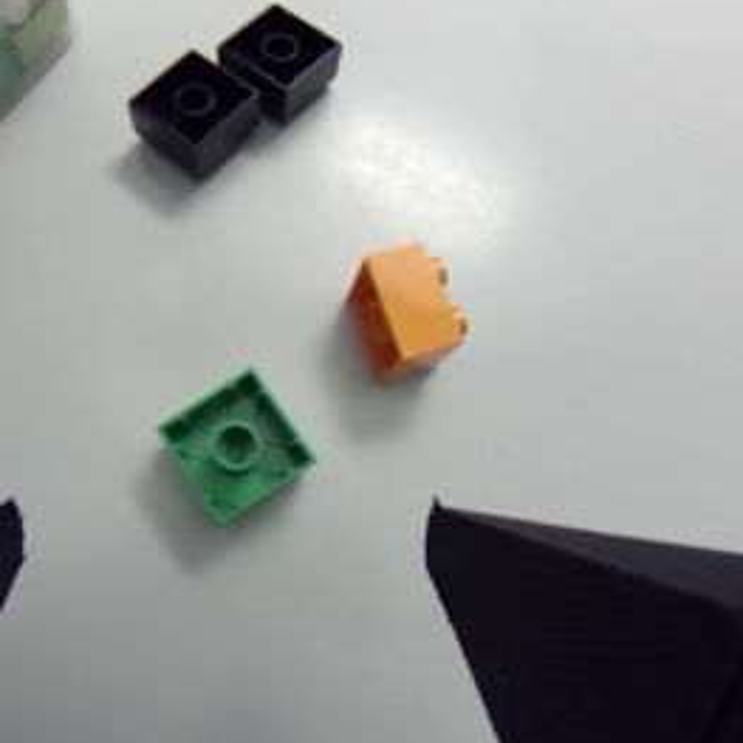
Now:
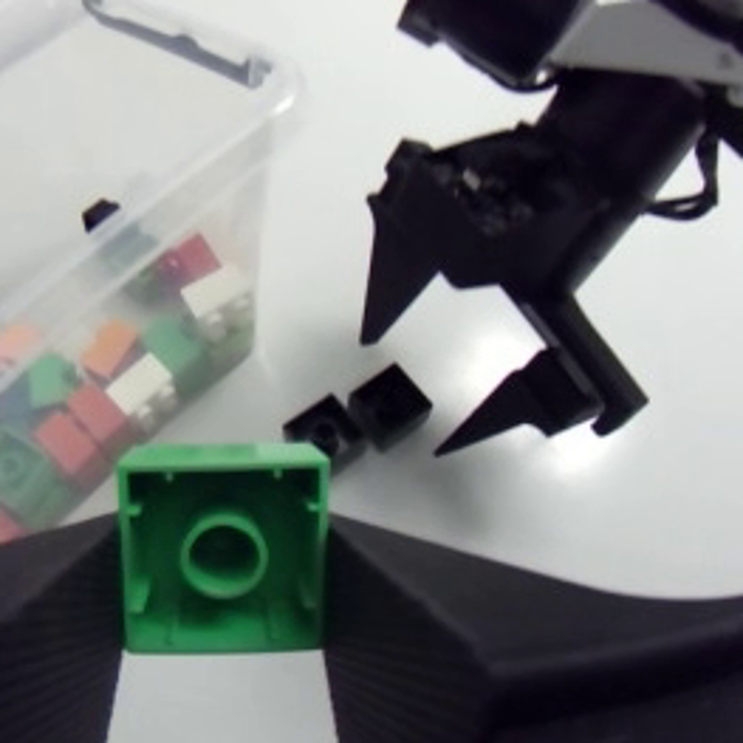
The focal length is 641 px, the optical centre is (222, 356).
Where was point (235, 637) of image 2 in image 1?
moved
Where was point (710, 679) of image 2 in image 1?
on the gripper
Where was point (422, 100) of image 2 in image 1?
out of view
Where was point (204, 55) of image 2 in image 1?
out of view
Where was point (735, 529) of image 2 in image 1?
out of view
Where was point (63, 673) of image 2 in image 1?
on the gripper
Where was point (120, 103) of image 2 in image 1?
out of view
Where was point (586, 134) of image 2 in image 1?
out of view
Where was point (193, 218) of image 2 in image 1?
out of view
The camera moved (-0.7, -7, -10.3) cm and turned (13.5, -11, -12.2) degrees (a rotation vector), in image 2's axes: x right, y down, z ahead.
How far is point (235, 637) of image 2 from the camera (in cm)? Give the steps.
In image 1: it moved, so can't triangulate
Depth ≈ 9.7 cm
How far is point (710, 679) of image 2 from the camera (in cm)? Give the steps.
In image 1: it moves with the camera, so can't triangulate
Depth ≈ 3.5 cm
